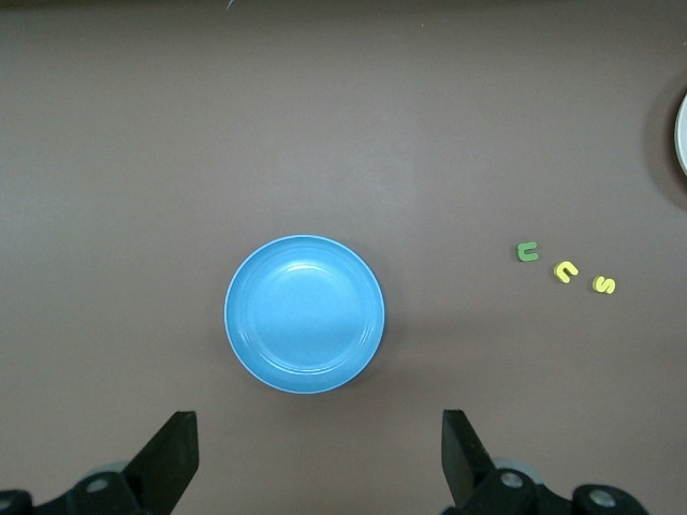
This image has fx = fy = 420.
the blue plate at (305, 313) forward distance from tips along the gripper's axis (cm)	36
side shift to align with the blue plate at (305, 313) (cm; positive means right)	-4
